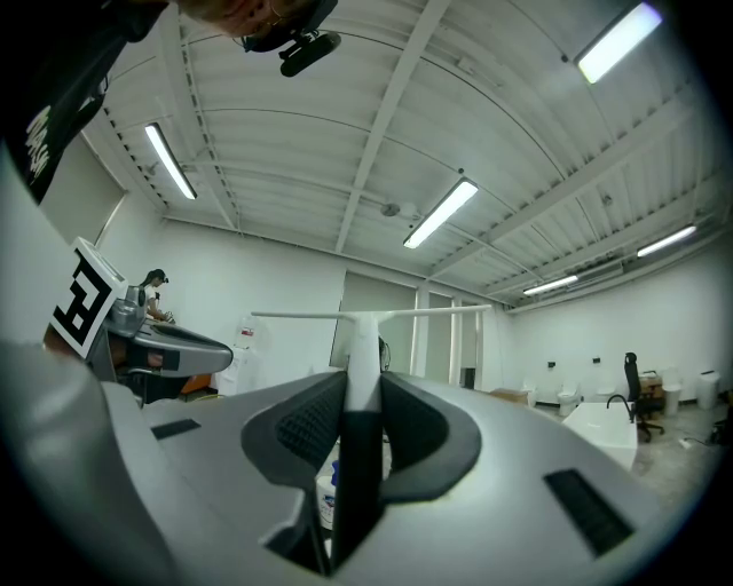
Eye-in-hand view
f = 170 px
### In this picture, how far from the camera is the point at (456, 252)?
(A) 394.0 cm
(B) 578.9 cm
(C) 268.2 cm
(C) 268.2 cm

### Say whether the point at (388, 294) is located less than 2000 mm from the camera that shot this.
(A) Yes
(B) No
(B) No

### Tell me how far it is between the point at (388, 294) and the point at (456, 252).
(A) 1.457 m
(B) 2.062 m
(A) 1.457 m

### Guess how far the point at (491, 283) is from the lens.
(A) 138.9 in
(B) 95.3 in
(A) 138.9 in

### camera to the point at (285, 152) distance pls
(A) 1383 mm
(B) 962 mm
(A) 1383 mm

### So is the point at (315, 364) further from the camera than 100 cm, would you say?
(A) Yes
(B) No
(A) Yes

